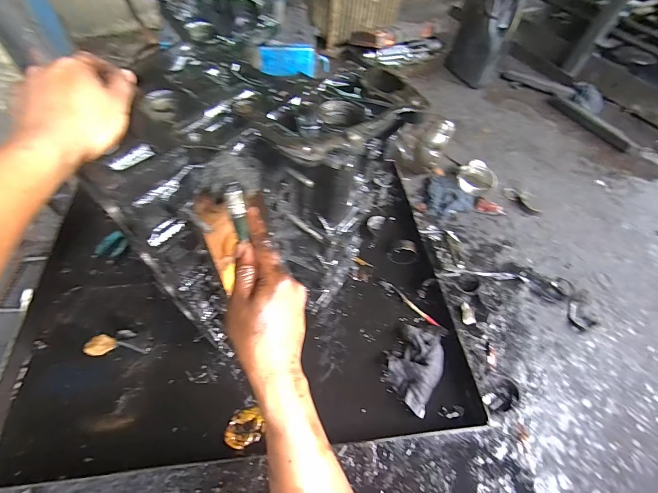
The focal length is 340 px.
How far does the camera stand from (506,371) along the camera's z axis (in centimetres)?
69.1

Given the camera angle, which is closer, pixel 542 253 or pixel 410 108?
pixel 410 108

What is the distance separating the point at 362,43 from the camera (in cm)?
123.8

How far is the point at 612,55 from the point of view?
5.479 feet

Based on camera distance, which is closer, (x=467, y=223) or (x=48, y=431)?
(x=48, y=431)

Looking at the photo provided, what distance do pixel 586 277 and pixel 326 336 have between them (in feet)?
2.231

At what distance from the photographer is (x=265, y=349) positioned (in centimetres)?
28.5

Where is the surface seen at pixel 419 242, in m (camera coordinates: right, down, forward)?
(0.217, -0.010, 0.816)

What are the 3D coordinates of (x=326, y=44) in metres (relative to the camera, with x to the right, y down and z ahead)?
(-0.008, -0.786, 1.320)

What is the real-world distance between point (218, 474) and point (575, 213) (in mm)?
1129

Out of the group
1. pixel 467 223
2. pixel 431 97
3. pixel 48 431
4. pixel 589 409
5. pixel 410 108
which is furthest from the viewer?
pixel 431 97

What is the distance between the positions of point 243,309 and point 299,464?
0.131 m

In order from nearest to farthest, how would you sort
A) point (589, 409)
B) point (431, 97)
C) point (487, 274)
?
point (589, 409) → point (487, 274) → point (431, 97)

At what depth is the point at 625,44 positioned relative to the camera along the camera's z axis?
156.1cm

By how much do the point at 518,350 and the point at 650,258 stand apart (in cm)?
54.0

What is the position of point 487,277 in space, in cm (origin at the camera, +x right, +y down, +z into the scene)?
(38.7, 7.5, 82.9)

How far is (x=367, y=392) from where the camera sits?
2.112ft

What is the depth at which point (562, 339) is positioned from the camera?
0.749 meters

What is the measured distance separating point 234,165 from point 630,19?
205.7 centimetres

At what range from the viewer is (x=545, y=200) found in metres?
1.023

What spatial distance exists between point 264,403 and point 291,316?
74 millimetres

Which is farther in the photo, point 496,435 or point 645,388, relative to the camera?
point 645,388

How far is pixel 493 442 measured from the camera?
24.27 inches
